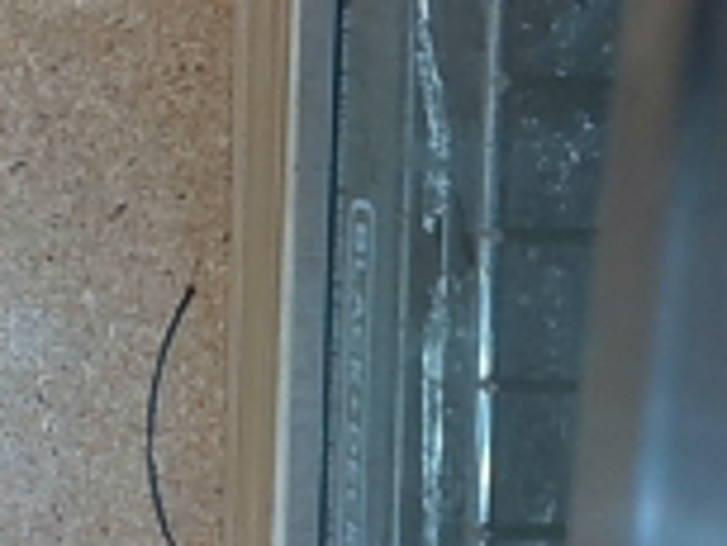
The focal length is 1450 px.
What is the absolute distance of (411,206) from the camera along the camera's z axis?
0.714 feet

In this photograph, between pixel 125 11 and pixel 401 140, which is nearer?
pixel 401 140

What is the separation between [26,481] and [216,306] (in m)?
0.05

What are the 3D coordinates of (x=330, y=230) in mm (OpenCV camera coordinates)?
(-5, -7, 225)

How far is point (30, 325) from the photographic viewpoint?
0.957ft

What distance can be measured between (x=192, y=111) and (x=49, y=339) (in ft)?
0.18

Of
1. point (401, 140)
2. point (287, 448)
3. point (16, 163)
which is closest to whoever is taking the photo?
point (401, 140)

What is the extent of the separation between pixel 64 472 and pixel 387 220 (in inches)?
4.46

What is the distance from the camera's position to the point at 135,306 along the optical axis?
0.30 meters

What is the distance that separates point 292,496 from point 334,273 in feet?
0.13

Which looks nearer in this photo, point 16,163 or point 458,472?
point 458,472

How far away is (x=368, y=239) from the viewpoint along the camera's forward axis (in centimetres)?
21.8

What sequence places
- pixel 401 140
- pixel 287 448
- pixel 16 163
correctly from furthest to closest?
pixel 16 163
pixel 287 448
pixel 401 140

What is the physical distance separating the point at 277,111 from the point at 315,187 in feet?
0.07

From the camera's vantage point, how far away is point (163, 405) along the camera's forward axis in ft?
0.98

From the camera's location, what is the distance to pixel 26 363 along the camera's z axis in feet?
0.96

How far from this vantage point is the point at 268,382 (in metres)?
0.25

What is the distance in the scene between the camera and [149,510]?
302mm

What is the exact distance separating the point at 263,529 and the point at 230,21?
106mm

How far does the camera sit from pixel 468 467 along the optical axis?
0.22 meters

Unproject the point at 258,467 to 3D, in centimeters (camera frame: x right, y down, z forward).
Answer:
(-1.9, 3.5, 25.7)

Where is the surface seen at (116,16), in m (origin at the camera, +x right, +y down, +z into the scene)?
(-0.049, -0.051, 0.289)
